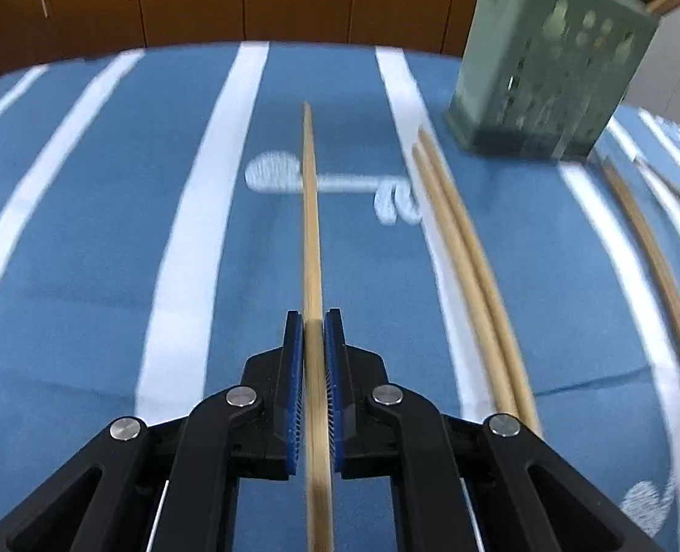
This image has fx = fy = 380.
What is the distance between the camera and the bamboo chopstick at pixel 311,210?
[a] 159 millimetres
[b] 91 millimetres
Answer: [a] 159 millimetres
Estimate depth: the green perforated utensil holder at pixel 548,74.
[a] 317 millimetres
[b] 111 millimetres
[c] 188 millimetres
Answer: [c] 188 millimetres
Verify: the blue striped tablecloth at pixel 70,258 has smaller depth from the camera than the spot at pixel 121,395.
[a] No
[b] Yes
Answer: [a] No
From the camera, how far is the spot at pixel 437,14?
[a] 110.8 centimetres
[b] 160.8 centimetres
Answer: [a] 110.8 centimetres
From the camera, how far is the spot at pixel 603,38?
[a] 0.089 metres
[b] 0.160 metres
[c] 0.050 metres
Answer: [b] 0.160 metres
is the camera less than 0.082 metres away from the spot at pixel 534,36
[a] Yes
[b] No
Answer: [b] No
